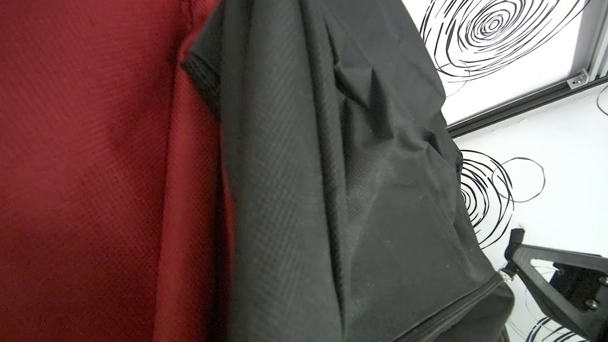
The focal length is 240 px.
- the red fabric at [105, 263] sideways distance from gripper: 6 cm to the left
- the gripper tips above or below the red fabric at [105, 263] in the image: below
